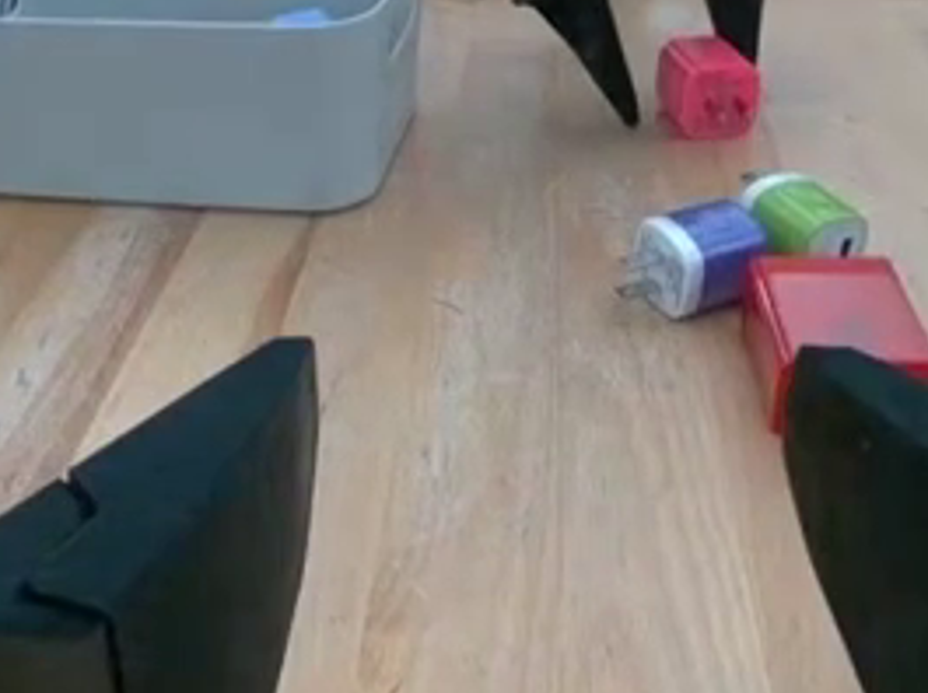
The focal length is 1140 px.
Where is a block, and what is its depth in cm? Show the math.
Location: (702, 82)
Edges: (656, 87), (761, 87)
Size in pixels = 761 - 656 = 105 px
True size ≈ 4.6 cm
Depth = focal length × true size / size in pixels = 1140 × 4.6 / 105 = 49.9 cm
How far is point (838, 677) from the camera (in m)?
0.258
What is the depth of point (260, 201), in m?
0.462
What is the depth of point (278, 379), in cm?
9.4
